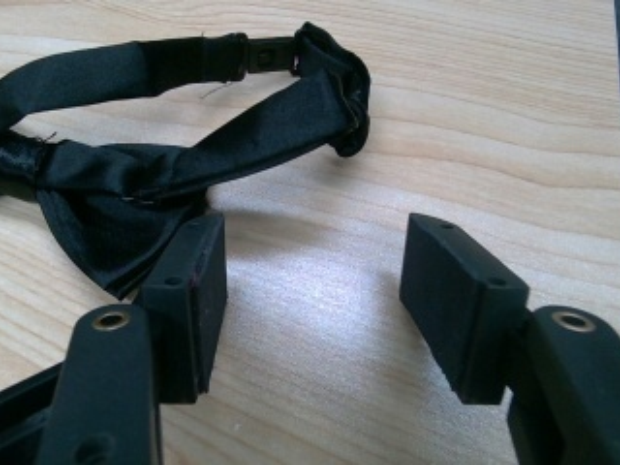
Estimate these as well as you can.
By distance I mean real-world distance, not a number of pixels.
distance the spot at pixel 535,57 to the spot at pixel 30,57:
19.0 centimeters
the spot at pixel 535,57 depth from viewpoint:
16.4 centimeters
depth reading for the spot at pixel 568,31:
17.3 centimeters
d(the spot at pixel 374,33, the spot at pixel 580,221):
10.0 centimeters
closer to camera (the spot at pixel 30,57 vs the spot at pixel 124,47):
the spot at pixel 124,47
